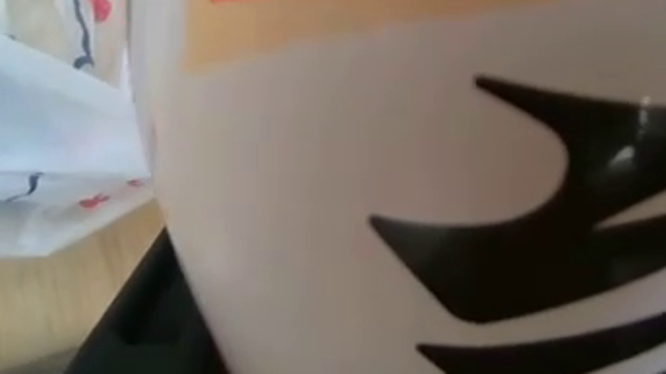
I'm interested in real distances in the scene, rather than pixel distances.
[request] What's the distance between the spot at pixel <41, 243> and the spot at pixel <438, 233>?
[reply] About 154 mm.
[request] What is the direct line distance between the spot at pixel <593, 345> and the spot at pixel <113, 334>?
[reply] About 58 mm.
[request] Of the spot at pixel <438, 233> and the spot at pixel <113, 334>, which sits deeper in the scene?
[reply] The spot at pixel <113, 334>.
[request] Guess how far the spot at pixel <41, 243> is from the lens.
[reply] About 180 mm.
